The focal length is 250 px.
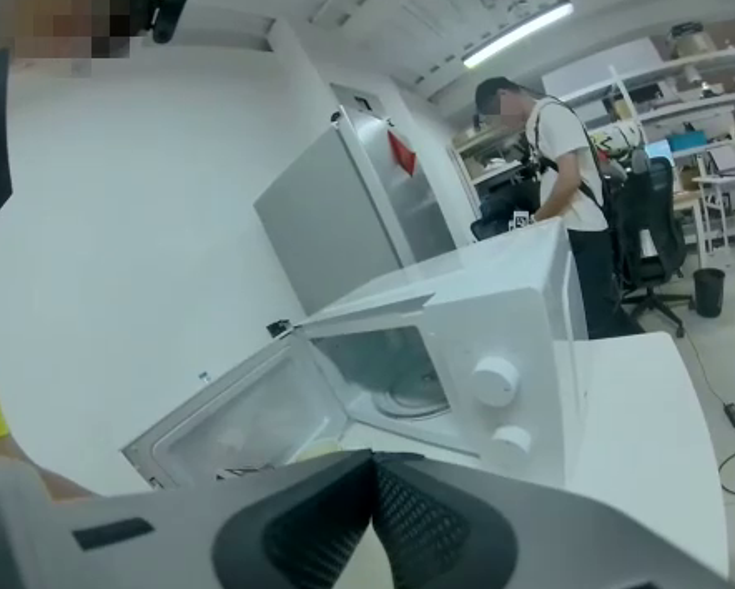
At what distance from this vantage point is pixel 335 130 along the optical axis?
706 millimetres

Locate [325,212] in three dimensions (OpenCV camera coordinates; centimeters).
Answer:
(-14.2, -27.8, 83.1)

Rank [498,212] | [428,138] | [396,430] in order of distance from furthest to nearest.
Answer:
[428,138]
[498,212]
[396,430]

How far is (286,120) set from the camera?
1363mm

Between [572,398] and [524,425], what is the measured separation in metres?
0.062

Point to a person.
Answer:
(552,140)

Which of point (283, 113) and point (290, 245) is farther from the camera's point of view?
point (283, 113)

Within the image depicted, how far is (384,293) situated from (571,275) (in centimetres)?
24.4

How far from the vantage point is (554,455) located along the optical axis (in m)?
0.165

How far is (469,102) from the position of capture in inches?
112.58

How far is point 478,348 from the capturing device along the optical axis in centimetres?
19.1

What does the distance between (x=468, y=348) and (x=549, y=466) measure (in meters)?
0.145

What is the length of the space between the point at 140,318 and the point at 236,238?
0.509m

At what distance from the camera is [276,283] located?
1118 mm

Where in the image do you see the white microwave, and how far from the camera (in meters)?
[479, 343], 0.189 meters

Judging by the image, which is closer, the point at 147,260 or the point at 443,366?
the point at 443,366

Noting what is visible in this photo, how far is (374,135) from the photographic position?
763mm

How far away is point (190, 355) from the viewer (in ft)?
2.680

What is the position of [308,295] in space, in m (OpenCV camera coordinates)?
(-0.243, 0.001, 1.023)
